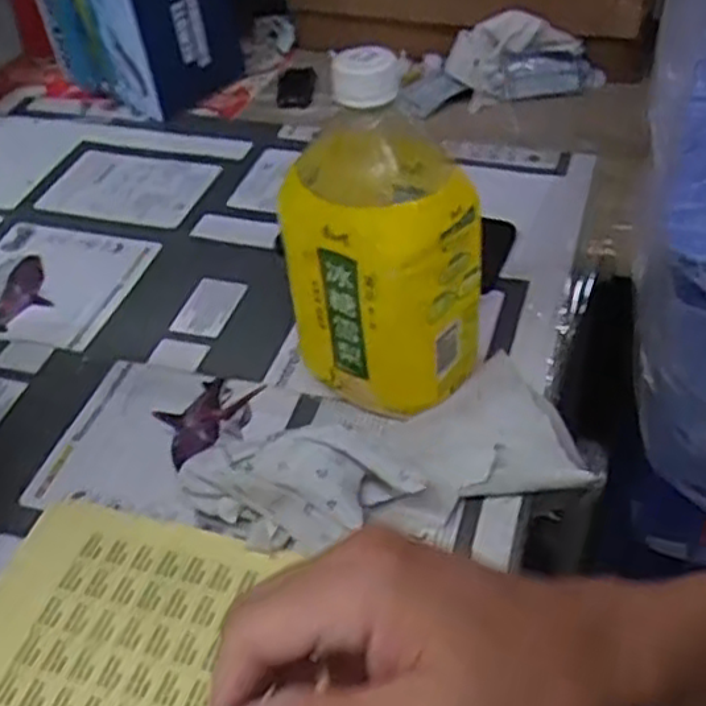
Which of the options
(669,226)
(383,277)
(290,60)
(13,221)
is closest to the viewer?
(383,277)

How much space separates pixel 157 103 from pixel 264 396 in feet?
1.217

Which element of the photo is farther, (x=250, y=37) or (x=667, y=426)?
(x=250, y=37)

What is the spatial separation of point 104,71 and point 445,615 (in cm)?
68.9

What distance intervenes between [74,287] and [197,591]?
11.27 inches

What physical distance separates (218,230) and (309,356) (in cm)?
19.6

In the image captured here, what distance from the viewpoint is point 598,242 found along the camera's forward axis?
61.6 centimetres

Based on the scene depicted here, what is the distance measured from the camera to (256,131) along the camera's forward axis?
0.773 metres

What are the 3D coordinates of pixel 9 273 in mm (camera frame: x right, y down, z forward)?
(-254, -59, 645)

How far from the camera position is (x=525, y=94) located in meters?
0.786

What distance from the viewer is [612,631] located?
270 mm

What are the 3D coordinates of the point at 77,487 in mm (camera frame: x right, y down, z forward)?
(-158, 77, 498)

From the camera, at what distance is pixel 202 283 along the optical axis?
61.5 cm

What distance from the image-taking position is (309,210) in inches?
17.18

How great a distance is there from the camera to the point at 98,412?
54.0 cm

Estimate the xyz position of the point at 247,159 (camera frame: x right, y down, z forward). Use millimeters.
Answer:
(-91, -167, 747)

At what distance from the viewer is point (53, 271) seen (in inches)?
25.38

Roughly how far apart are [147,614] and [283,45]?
0.639m

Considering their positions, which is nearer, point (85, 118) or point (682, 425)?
point (682, 425)

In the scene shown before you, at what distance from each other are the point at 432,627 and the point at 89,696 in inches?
8.69

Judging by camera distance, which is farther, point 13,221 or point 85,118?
point 85,118

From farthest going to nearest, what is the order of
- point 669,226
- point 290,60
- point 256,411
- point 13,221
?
1. point 290,60
2. point 13,221
3. point 256,411
4. point 669,226

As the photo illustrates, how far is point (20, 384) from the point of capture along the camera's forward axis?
22.01 inches
